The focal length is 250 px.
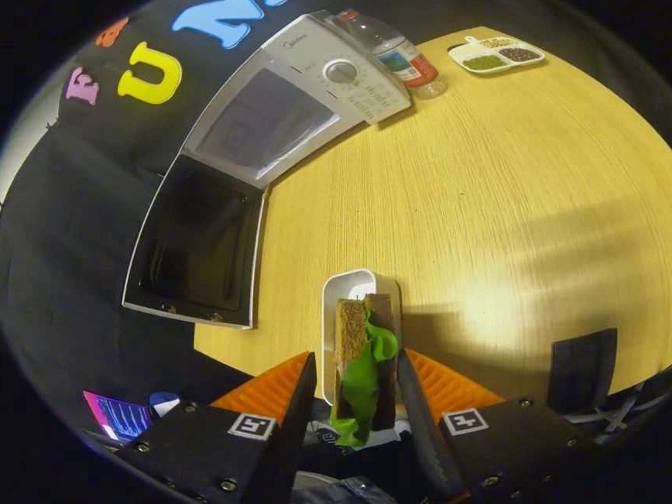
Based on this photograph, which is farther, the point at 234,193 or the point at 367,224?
the point at 234,193

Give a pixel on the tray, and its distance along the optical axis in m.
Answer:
(348, 288), 0.283 m

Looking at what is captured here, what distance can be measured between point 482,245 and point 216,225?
441 mm

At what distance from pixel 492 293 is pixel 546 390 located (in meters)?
0.129

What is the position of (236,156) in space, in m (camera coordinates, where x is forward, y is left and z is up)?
(0.475, 0.214, 0.230)

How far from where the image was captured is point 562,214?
0.165 m

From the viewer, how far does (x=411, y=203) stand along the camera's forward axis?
0.957 feet

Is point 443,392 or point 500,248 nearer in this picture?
point 443,392

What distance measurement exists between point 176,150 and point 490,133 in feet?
3.622

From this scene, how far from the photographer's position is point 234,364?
0.498m

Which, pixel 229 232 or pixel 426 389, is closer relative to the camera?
pixel 426 389

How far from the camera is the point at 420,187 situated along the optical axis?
287mm

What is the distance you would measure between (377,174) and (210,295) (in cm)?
35.3

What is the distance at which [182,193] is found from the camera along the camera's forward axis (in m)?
0.404

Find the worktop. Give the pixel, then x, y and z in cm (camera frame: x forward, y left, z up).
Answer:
[511,199], at (20.6, -17.5, 6.2)

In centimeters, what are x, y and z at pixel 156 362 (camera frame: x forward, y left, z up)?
(84.3, 84.5, -57.5)

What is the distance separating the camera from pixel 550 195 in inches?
6.90

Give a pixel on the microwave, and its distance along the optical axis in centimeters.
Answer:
(286, 114), 36.7 centimeters

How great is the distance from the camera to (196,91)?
0.564 m

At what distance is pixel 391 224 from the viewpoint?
0.305 metres
